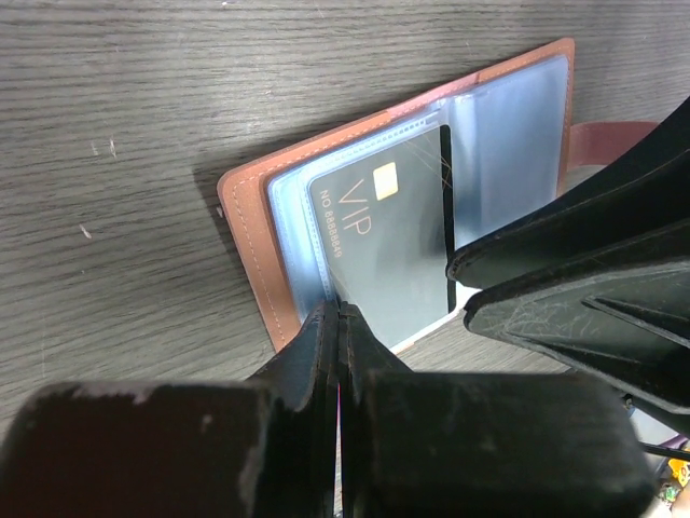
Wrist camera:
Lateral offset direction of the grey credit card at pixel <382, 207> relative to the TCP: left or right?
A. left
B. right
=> B
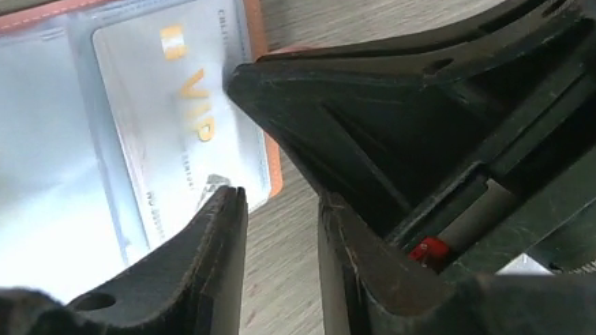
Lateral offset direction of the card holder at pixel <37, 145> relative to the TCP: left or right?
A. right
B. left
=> B
